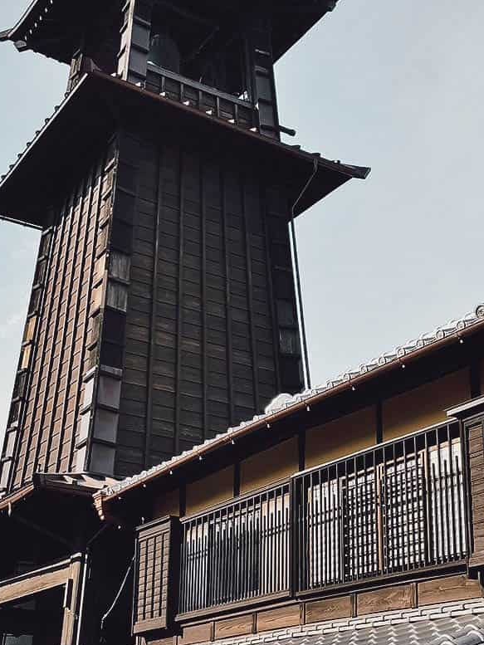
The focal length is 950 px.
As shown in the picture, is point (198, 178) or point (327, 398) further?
point (198, 178)

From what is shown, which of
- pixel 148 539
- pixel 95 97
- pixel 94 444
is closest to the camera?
pixel 148 539

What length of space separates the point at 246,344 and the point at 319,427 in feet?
35.2

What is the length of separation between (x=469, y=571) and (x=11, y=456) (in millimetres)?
17328

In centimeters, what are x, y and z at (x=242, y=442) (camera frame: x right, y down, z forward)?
(1, 188, 1484)

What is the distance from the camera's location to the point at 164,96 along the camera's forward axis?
24154 millimetres

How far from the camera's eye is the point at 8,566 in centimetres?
2409

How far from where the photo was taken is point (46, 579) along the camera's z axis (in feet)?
63.2

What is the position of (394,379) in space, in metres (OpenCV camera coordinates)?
(1.96, 0.73, 12.14)

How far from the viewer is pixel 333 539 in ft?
39.9

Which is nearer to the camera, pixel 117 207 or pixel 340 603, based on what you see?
pixel 340 603

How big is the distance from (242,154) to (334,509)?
15.6m

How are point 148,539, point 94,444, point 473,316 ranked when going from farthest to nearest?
point 94,444 > point 148,539 > point 473,316

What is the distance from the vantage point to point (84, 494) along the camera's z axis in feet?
59.6

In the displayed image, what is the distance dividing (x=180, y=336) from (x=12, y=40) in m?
12.5

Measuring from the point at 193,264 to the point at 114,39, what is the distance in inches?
318

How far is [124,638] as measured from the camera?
18.3 meters

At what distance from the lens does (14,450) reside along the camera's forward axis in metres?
25.0

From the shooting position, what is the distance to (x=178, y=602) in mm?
15696

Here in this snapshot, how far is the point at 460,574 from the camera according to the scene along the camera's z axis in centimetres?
1028

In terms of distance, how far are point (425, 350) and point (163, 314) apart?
1312 centimetres

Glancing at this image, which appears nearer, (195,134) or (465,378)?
(465,378)

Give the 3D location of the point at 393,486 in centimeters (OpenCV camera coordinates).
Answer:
(188, 201, 1153)
